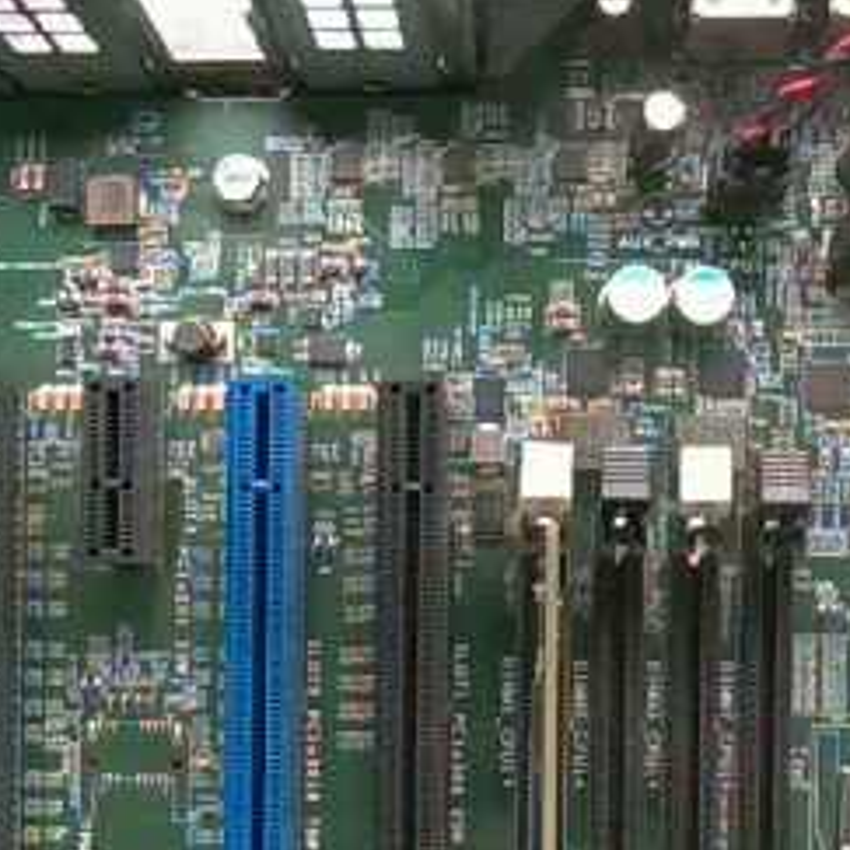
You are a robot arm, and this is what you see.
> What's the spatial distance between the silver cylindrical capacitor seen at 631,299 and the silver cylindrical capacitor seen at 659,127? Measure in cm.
2.3 cm
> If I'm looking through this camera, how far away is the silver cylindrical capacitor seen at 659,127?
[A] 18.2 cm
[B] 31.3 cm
[A] 18.2 cm
